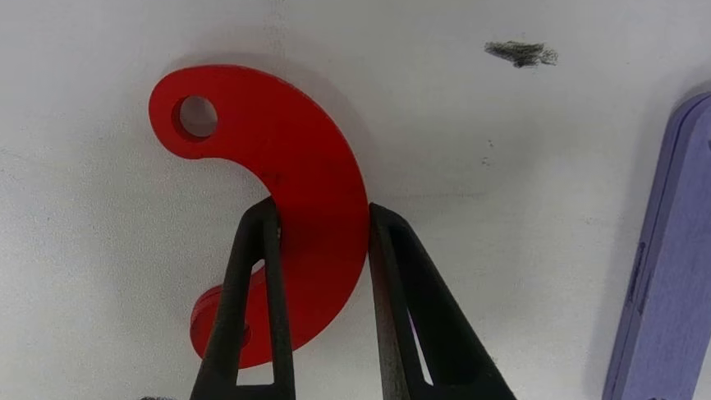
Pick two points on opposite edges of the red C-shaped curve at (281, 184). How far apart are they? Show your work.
Real size: about 5.8 cm
Edge pixels: (204, 65), (351, 293)
Apparent size = sqrt((351 - 204)^2 + (293 - 65)^2) = 271 px
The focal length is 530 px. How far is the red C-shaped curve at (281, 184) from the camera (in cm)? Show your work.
Distance = focal length * real size / apparent size = 530 * 5.8 / 271 = 11.3 cm
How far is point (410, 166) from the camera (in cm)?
12.5
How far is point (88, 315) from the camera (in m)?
0.14
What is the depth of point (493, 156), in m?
0.12
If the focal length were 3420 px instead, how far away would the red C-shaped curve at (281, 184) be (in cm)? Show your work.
Distance = focal length * real size / apparent size = 3420 * 5.8 / 271 = 73.2 cm
